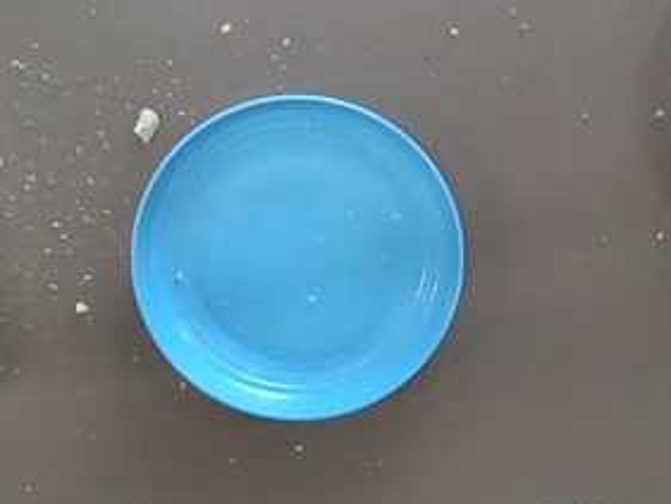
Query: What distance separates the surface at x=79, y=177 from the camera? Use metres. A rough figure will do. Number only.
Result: 0.56
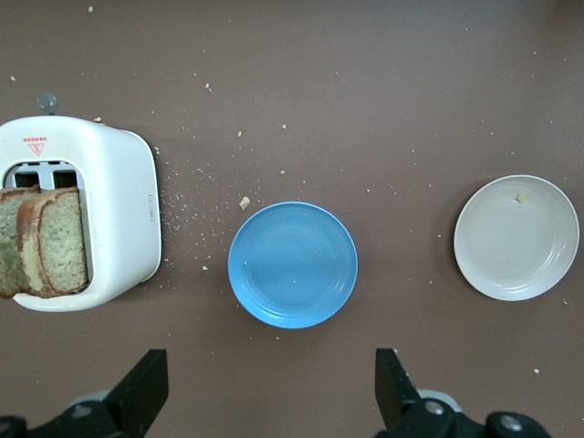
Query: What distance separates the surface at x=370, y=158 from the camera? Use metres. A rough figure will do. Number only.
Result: 0.55
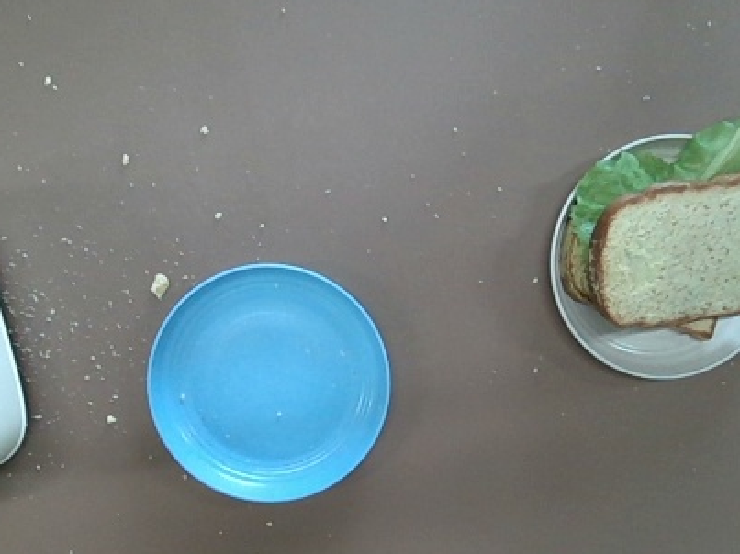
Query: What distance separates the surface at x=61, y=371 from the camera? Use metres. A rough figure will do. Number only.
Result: 0.57
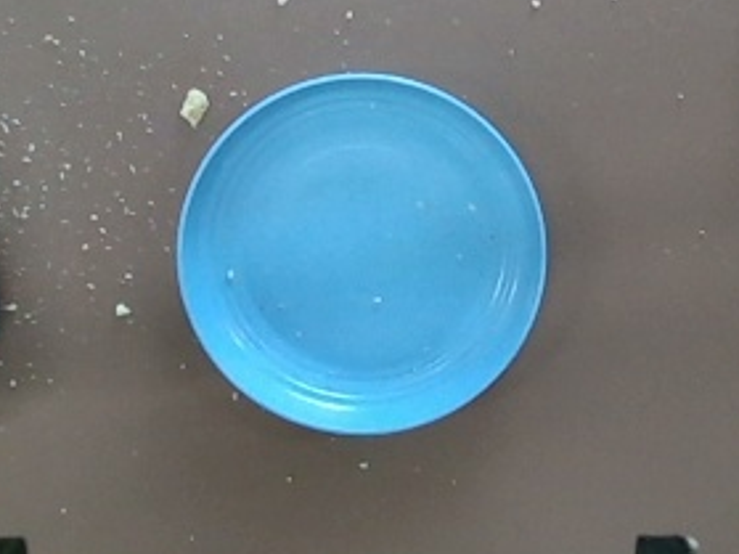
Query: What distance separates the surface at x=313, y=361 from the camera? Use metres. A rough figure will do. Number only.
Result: 0.58
